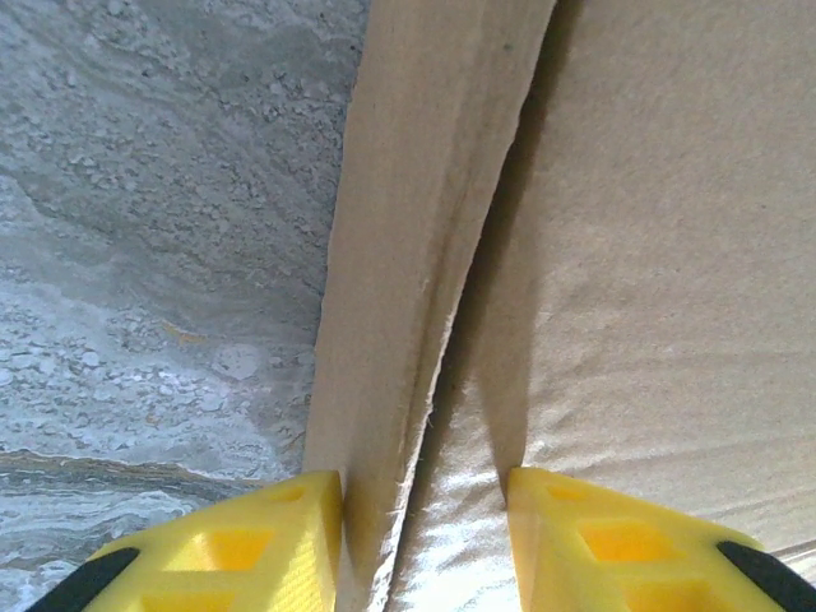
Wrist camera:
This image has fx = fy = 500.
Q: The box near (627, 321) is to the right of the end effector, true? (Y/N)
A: Y.
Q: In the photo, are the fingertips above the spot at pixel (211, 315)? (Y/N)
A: N.
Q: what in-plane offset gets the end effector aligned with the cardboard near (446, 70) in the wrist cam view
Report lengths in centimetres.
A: right 0.3, then up 7.1
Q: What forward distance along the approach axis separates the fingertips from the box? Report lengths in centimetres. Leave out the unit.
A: 1.3
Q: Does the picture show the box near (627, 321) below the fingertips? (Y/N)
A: N.
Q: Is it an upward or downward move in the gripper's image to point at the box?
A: up
